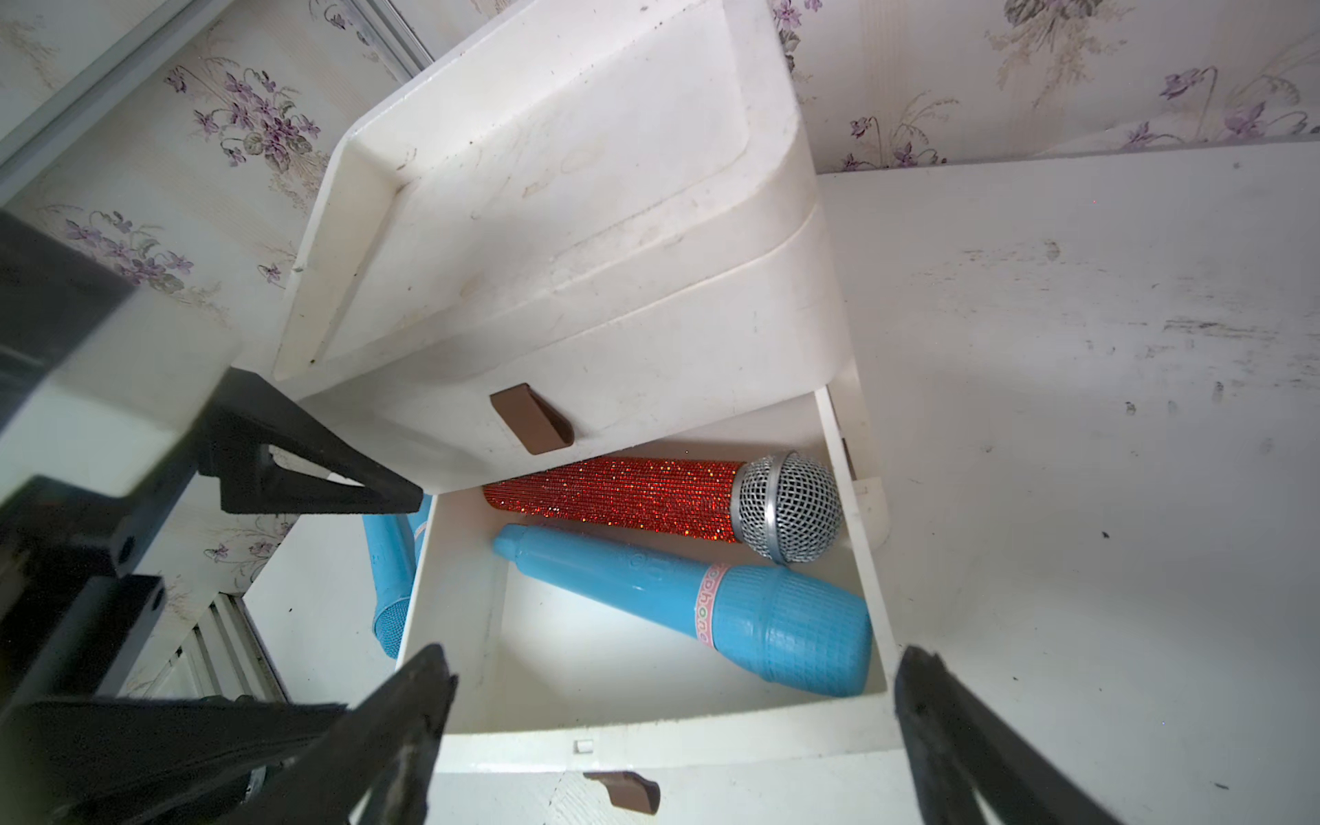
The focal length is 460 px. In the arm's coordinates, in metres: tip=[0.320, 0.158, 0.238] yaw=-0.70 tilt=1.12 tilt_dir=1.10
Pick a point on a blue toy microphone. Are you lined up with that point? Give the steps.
Blue toy microphone: at (790, 628)
Where the gripper would land if lowered vertically: (776, 708)
Offset right in the picture ~ 0.003 m
Offset up in the picture ~ 0.030 m
Picture right, in the arm's axes = (cos(yaw), sin(yaw)) = (cos(-0.70), sin(-0.70)) = (0.765, -0.644)
Picture up, in the arm's axes = (-sin(yaw), cos(yaw)) = (0.644, 0.765)
Move = offset right * picture right + offset up * picture up = 0.003 * (0.765, -0.644) + 0.030 * (0.644, 0.765) = (0.022, 0.021) m
Goal = tip + move = (0.320, 0.158) + (0.022, 0.021) = (0.342, 0.179) m
Length of the move = sqrt(0.022**2 + 0.021**2) = 0.030 m
Lined up (within 0.02 m)? 0.030 >= 0.02, so no
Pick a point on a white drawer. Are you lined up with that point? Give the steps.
White drawer: at (524, 660)
Where the gripper would land if lowered vertically: (776, 708)
Offset right in the picture ~ -0.166 m
Offset up in the picture ~ 0.030 m
Picture right, in the arm's axes = (cos(yaw), sin(yaw)) = (cos(-0.70), sin(-0.70)) = (0.765, -0.644)
Picture up, in the arm's axes = (-sin(yaw), cos(yaw)) = (0.644, 0.765)
Move = offset right * picture right + offset up * picture up = -0.166 * (0.765, -0.644) + 0.030 * (0.644, 0.765) = (-0.108, 0.130) m
Goal = tip + move = (0.320, 0.158) + (-0.108, 0.130) = (0.212, 0.288) m
Length of the move = sqrt((-0.108)**2 + 0.130**2) = 0.169 m
Lined up (within 0.02 m)? 0.169 >= 0.02, so no
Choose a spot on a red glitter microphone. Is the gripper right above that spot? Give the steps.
Red glitter microphone: at (767, 502)
Where the gripper would land if lowered vertically: (776, 708)
Offset right in the picture ~ 0.003 m
Offset up in the picture ~ 0.076 m
Picture right, in the arm's axes = (cos(yaw), sin(yaw)) = (cos(-0.70), sin(-0.70)) = (0.765, -0.644)
Picture up, in the arm's axes = (-sin(yaw), cos(yaw)) = (0.644, 0.765)
Move = offset right * picture right + offset up * picture up = 0.003 * (0.765, -0.644) + 0.076 * (0.644, 0.765) = (0.051, 0.056) m
Goal = tip + move = (0.320, 0.158) + (0.051, 0.056) = (0.371, 0.214) m
Length of the move = sqrt(0.051**2 + 0.056**2) = 0.076 m
Lined up (within 0.02 m)? 0.076 >= 0.02, so no
